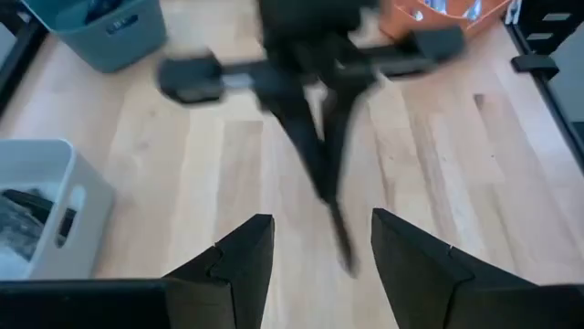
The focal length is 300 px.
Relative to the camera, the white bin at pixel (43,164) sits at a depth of 12.0 inches.
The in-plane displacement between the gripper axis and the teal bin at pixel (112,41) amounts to 9.8 inches to the left and 3.1 inches up.
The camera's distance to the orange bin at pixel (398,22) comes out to 16.1 inches.
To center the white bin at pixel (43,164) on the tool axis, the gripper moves 10.8 inches to the left and 1.8 inches down.
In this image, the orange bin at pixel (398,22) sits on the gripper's right.
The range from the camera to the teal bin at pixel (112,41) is 15.1 inches.
